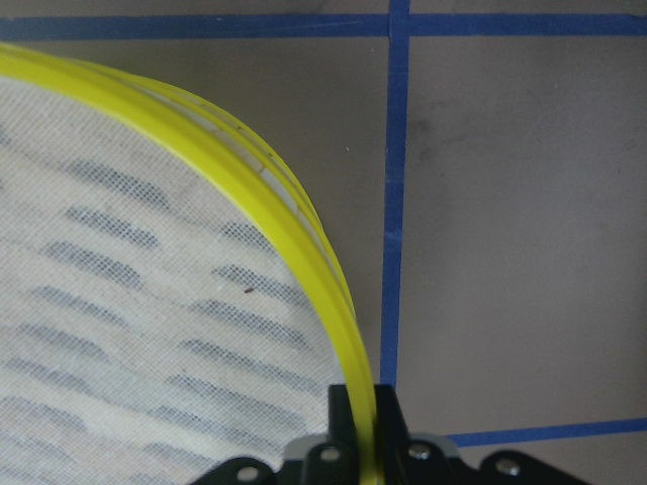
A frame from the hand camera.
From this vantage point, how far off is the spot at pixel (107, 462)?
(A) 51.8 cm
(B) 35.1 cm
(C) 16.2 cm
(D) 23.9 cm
(C)
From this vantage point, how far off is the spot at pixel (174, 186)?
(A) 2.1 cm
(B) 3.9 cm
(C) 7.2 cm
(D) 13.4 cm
(D)
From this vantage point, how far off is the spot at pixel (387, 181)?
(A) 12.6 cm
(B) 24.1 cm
(B)
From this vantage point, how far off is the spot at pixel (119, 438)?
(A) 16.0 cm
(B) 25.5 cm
(A)
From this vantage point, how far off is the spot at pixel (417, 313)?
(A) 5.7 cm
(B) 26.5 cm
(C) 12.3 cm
(B)
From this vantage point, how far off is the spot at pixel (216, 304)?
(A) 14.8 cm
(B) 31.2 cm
(A)
